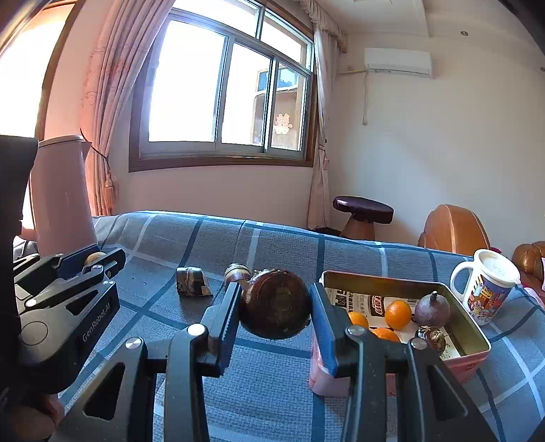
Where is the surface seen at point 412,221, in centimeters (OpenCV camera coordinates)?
(152.9, -1.8, 200.9)

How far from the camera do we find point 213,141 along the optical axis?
137.0cm

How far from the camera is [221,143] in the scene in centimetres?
141.1

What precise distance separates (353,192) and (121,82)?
2.391m

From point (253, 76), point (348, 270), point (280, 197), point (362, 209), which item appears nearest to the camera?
point (348, 270)

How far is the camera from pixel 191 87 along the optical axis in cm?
113.0

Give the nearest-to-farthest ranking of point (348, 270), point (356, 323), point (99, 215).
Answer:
point (356, 323)
point (348, 270)
point (99, 215)

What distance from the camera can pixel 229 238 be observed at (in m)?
0.342

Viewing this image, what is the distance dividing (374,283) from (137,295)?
321 millimetres

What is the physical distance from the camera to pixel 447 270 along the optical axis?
282 mm

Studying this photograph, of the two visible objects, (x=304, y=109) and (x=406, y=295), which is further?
(x=304, y=109)

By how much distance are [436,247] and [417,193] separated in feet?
3.383

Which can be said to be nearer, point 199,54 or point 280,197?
point 199,54

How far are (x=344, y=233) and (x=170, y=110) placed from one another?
1.800 m

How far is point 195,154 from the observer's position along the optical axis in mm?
1240

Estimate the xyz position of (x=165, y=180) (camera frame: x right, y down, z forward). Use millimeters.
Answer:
(-606, -236, 1104)

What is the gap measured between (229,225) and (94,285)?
272 mm

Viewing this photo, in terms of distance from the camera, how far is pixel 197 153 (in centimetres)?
127.3

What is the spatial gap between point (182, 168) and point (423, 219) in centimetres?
229.8

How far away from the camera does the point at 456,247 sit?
0.798 metres

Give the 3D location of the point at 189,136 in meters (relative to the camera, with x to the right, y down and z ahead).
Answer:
(-0.530, -0.553, 1.247)

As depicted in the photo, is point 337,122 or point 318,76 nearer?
point 318,76

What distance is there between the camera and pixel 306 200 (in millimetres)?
2376
